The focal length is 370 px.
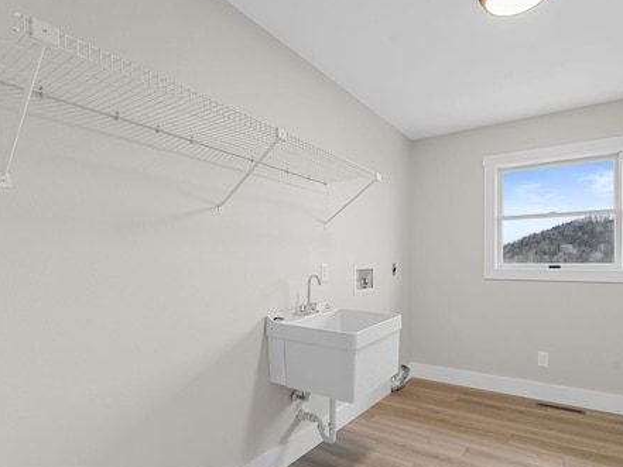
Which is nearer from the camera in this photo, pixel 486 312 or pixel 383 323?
pixel 383 323

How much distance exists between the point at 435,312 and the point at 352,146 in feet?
5.87

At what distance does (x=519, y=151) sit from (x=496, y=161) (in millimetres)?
187

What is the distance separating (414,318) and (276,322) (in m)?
2.05

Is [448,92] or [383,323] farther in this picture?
[448,92]

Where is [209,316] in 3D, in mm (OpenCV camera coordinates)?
(-451, 383, 1700)

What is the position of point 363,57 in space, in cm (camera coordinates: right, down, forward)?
(32, -104, 228)

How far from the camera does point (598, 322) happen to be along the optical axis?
2700 mm

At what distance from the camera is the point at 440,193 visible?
350 centimetres

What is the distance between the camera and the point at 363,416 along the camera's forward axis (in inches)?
105

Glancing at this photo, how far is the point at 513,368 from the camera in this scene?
118 inches

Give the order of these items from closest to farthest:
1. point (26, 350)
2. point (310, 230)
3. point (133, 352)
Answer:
point (26, 350), point (133, 352), point (310, 230)

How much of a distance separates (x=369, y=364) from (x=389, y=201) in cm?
175

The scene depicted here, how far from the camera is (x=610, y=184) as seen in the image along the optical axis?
281cm

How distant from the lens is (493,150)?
323cm

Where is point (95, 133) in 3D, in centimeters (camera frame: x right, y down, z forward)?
(-73, -34, 136)

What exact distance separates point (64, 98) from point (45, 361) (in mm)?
823

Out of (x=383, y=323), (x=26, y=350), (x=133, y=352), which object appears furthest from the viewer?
(x=383, y=323)

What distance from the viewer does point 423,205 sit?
3595 mm

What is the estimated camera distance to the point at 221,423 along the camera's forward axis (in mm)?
1707

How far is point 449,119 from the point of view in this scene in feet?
10.3

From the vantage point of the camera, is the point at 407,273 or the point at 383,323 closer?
the point at 383,323

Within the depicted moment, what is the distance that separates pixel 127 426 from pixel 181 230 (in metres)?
0.78
